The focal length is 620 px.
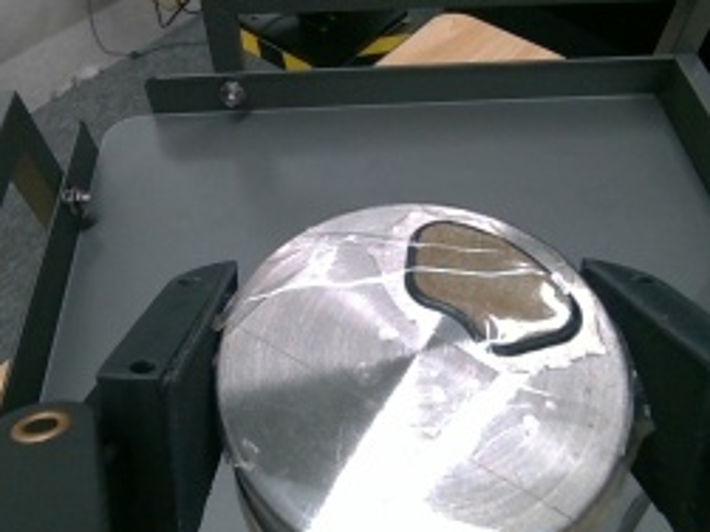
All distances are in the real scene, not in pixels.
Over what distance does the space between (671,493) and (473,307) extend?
0.112 ft

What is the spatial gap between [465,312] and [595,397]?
0.064ft

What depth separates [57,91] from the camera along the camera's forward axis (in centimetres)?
149.6

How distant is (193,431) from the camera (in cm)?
7.7

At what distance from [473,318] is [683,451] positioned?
30 mm

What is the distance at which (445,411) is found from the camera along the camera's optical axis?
7.6 cm

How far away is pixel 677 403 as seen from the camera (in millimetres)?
77

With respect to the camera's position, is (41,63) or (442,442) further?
(41,63)

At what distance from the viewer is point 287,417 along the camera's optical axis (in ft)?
0.26

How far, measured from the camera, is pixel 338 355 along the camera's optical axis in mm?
81

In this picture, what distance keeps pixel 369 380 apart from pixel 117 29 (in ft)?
5.90

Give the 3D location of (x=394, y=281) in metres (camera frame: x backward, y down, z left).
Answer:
(-0.087, 0.002, -0.006)

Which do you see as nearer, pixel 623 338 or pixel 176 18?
pixel 623 338

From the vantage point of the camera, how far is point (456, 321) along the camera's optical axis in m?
0.08

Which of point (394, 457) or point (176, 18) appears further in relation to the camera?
point (176, 18)

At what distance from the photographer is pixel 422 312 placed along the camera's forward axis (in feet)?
0.28

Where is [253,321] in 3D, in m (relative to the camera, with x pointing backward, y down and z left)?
(-0.085, 0.008, 0.014)

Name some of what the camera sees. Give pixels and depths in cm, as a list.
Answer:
- silver lid [428,403]: 7.7 cm
